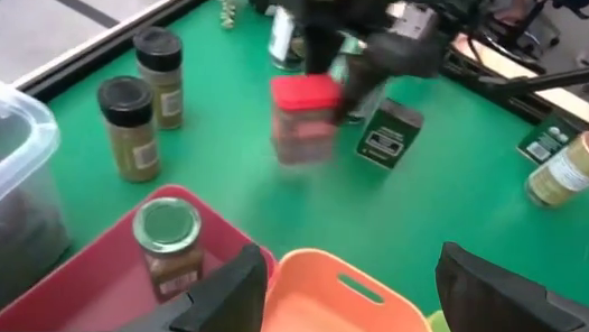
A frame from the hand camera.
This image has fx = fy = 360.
[request] Distance from the jaw tips to the green-lidded jar @ [168, 219] along the approach axis? Report lengths in mm.
[reply] Around 138 mm.
[request] Would the herb jar @ [307, 94] remain out ahead of the end effector after it moves 100 mm forward?
[reply] Yes.
[request] How much farther forward along the approach axis is the salmon plastic tray @ [95, 293] than the fingertips? Report lengths in mm.
[reply] Around 166 mm.
